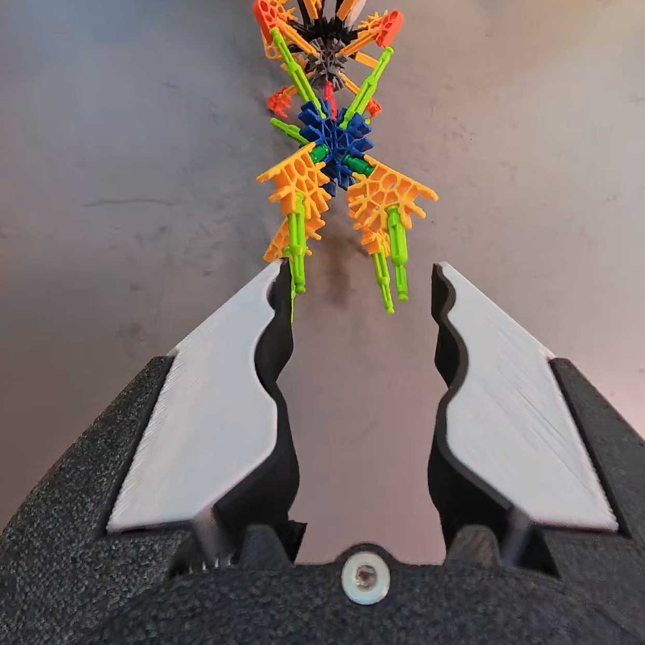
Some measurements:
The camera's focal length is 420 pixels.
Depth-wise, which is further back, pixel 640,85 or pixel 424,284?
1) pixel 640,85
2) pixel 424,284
1) pixel 640,85
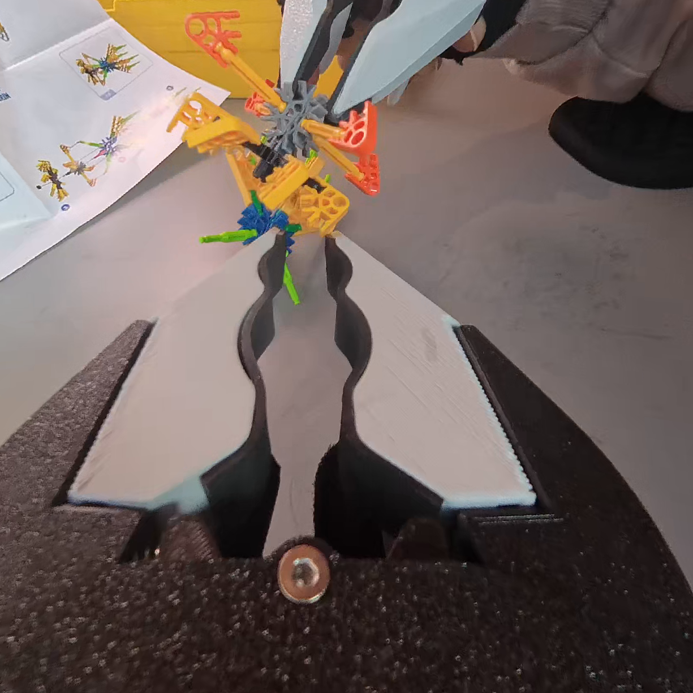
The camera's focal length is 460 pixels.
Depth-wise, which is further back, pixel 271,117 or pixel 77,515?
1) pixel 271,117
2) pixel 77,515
1) pixel 271,117
